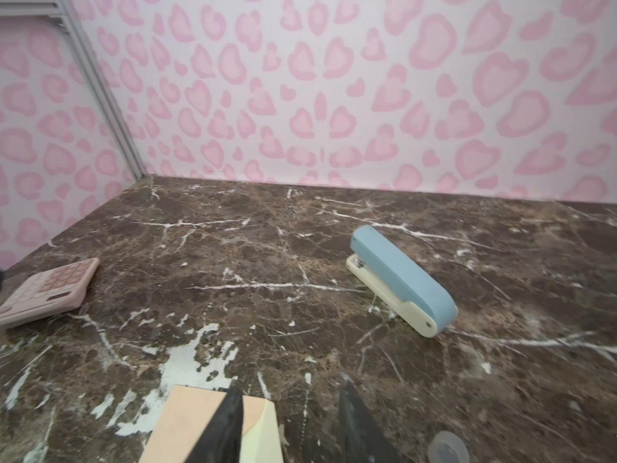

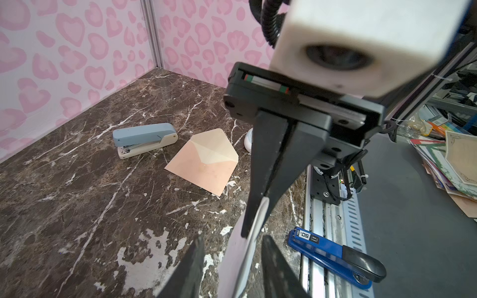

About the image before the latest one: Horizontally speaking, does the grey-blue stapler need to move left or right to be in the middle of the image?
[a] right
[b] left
[b] left
